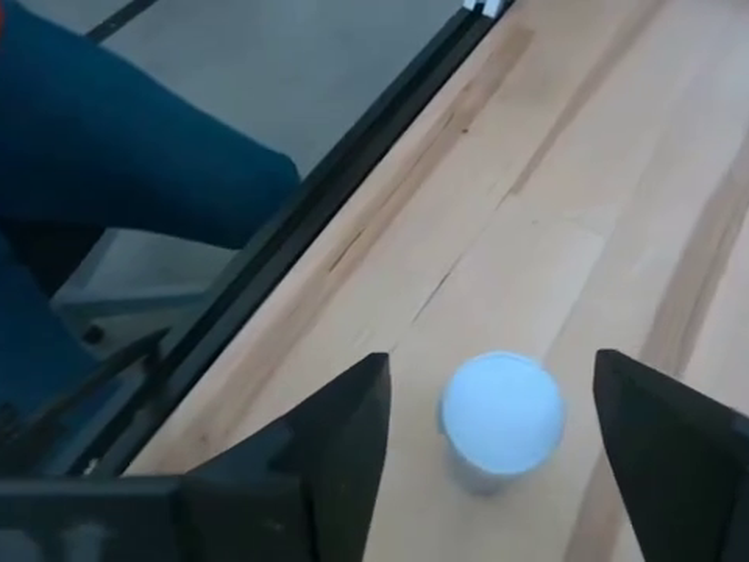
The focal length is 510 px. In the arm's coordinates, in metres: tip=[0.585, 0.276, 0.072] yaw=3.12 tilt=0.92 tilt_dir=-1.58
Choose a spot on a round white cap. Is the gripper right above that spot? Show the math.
Round white cap: pixel (503, 412)
Spot straight below the gripper: (481, 370)
Offset right in the image ≈ 0.004 m
Offset up in the image ≈ -0.009 m
Image right, in the arm's axes = (cos(yaw), sin(yaw)) = (cos(3.12), sin(3.12)) = (-1.000, 0.022)
Image up, in the arm's axes = (-sin(yaw), cos(yaw)) = (-0.022, -1.000)
Move = offset right * image right + offset up * image up = 0.004 * (-1.000, 0.022) + (-0.009) * (-0.022, -1.000) = (-0.004, 0.009) m
New position = tip + move = (0.585, 0.276) + (-0.004, 0.009) = (0.581, 0.285) m
Distance to move = sqrt((-0.004)^2 + 0.009^2) = 0.010 m
Lined up (within 0.02 m)? 0.010 < 0.02, so yes
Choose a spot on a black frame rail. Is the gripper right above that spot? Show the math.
Black frame rail: pixel (289, 234)
Spot straight below the gripper: (481, 370)
Offset right in the image ≈ -0.068 m
Offset up in the image ≈ 0.080 m
Image right, in the arm's axes = (cos(yaw), sin(yaw)) = (cos(3.12), sin(3.12)) = (-1.000, 0.022)
Image up, in the arm's axes = (-sin(yaw), cos(yaw)) = (-0.022, -1.000)
Move = offset right * image right + offset up * image up = -0.068 * (-1.000, 0.022) + 0.080 * (-0.022, -1.000) = (0.066, -0.081) m
New position = tip + move = (0.585, 0.276) + (0.066, -0.081) = (0.651, 0.195) m
Distance to move = sqrt(0.066^2 + (-0.081)^2) = 0.104 m
Lined up (within 0.02 m)? 0.104 >= 0.02, so no
